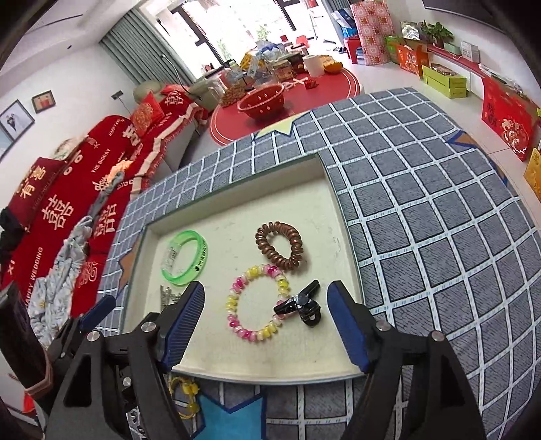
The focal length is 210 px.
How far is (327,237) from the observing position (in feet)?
0.627

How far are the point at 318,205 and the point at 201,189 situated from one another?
21.2 cm

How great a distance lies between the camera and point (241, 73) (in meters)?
0.975

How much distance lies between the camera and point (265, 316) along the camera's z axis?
0.173 meters

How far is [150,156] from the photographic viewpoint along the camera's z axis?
1.200 meters

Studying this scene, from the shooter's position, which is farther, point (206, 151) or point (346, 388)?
point (206, 151)

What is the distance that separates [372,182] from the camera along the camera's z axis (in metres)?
0.198

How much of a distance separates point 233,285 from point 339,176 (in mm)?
166

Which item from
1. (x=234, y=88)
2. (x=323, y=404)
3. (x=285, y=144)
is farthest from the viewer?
(x=234, y=88)

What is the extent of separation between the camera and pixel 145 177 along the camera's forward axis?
109.0 centimetres

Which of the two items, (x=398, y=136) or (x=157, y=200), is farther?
(x=157, y=200)

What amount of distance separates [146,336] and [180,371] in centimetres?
12.0

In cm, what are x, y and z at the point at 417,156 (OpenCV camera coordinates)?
(17.9, -8.8, 18.4)

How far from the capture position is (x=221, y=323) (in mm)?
190

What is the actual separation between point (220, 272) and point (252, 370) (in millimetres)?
110

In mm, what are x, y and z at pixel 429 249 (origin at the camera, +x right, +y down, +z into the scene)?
(142, 15, 138)

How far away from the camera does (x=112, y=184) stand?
1.073 m

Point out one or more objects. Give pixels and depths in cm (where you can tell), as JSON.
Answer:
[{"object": "pink-yellow bead bracelet", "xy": [259, 305]}, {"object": "shallow cream tray", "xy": [327, 237], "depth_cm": 19.1}, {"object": "brown coil hair tie", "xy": [280, 245]}, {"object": "green bangle", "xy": [184, 257]}, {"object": "grey checked tablecloth", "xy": [423, 220], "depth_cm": 15.2}]
